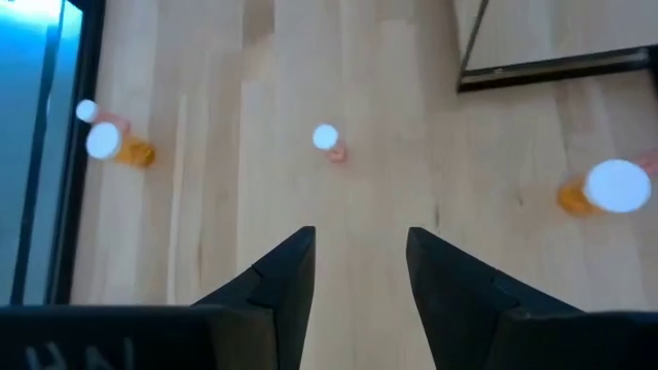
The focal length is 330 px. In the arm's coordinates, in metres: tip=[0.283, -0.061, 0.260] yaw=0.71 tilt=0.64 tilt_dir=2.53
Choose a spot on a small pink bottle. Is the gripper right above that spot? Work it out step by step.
Small pink bottle: at (327, 142)
Where the gripper would land: (387, 269)
Error right in the image ≈ -0.053 m
Error up in the image ≈ 0.126 m
Image right, in the arm's axes = (cos(yaw), sin(yaw)) = (cos(0.71), sin(0.71)) = (0.758, 0.652)
Image up, in the arm's axes = (-sin(yaw), cos(yaw)) = (-0.652, 0.758)
Move = error right * image right + error up * image up = -0.053 * (0.758, 0.652) + 0.126 * (-0.652, 0.758) = (-0.122, 0.061) m
Target = tip + move = (0.283, -0.061) + (-0.122, 0.061) = (0.161, 0.000) m
Length of the move = sqrt((-0.122)^2 + 0.061^2) = 0.136 m
Lined up (within 0.02 m)? 0.136 >= 0.02, so no
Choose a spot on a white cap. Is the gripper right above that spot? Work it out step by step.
White cap: at (618, 181)
Where the gripper would land: (387, 269)
Error right in the image ≈ 0.198 m
Error up in the image ≈ 0.068 m
Image right, in the arm's axes = (cos(yaw), sin(yaw)) = (cos(0.71), sin(0.71)) = (0.758, 0.652)
Image up, in the arm's axes = (-sin(yaw), cos(yaw)) = (-0.652, 0.758)
Move = error right * image right + error up * image up = 0.198 * (0.758, 0.652) + 0.068 * (-0.652, 0.758) = (0.106, 0.181) m
Target = tip + move = (0.283, -0.061) + (0.106, 0.181) = (0.389, 0.120) m
Length of the move = sqrt(0.106^2 + 0.181^2) = 0.210 m
Lined up (within 0.02 m)? 0.210 >= 0.02, so no
